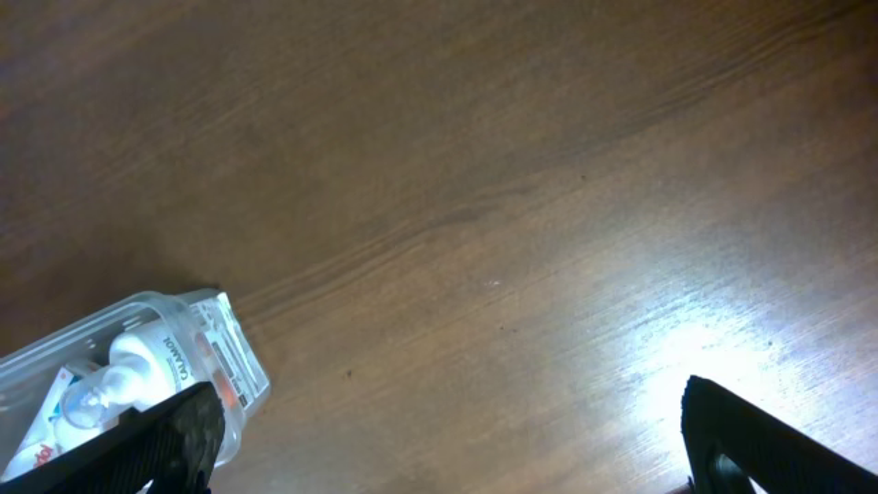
How far ahead, along the approach direction, is the white bottle at pixel 147,375 from the gripper fingers in inches? Answer: 6.5
Give the lateral move that would center the gripper on the white bottle at pixel 147,375. (Unit: inches) Answer: left 7.8
